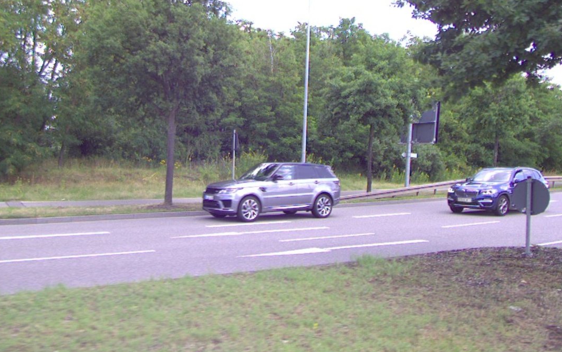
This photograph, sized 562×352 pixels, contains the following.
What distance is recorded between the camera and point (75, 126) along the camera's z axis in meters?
32.4

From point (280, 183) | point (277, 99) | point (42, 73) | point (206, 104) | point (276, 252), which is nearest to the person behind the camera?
point (276, 252)

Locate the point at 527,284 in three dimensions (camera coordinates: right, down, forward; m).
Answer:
(3.15, 1.34, 7.17)

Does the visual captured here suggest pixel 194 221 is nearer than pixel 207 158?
Yes

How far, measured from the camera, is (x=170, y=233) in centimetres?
1231

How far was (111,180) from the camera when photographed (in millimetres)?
24333

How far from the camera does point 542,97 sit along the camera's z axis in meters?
46.8

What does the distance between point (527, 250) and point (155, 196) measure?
15.2 meters

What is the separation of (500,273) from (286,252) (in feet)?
11.6

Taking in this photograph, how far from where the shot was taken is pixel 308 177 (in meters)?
17.1

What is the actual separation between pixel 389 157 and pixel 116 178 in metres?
18.9

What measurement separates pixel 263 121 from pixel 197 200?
13491 mm

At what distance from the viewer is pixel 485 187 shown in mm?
19936

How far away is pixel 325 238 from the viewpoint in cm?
1185

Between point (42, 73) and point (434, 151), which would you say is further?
point (434, 151)

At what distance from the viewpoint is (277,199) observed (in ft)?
53.4

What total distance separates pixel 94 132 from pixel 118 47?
23.2 meters

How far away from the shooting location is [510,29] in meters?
6.54

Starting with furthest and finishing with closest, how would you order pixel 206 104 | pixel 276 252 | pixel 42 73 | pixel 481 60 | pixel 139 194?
1. pixel 42 73
2. pixel 139 194
3. pixel 206 104
4. pixel 276 252
5. pixel 481 60

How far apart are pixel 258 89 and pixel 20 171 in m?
14.9

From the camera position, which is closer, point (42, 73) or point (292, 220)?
point (292, 220)

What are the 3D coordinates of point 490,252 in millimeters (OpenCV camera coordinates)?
(3480, 1225, 9262)

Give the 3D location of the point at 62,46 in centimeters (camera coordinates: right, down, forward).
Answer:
(-965, -547, 2173)
